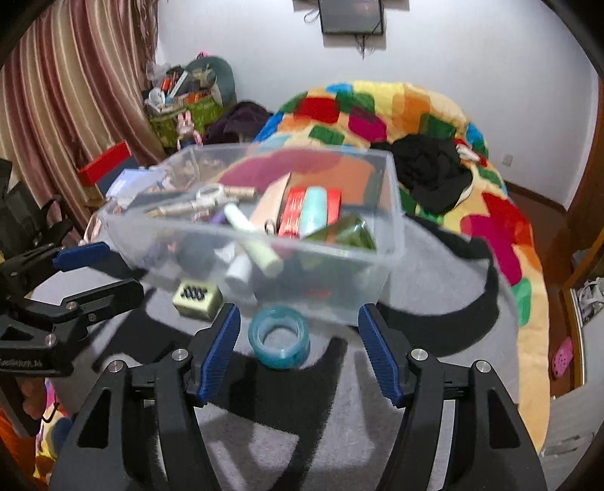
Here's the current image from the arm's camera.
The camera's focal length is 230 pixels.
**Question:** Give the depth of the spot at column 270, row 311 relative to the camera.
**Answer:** About 6.0 in from the camera.

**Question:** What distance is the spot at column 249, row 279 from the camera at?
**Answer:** I'd say 6.0 in.

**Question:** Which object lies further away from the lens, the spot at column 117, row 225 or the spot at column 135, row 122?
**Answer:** I'd go with the spot at column 135, row 122.

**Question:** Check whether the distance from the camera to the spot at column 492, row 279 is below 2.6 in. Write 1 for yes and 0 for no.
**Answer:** 0

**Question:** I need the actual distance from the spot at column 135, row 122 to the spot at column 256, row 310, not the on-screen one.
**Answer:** approx 76.5 in

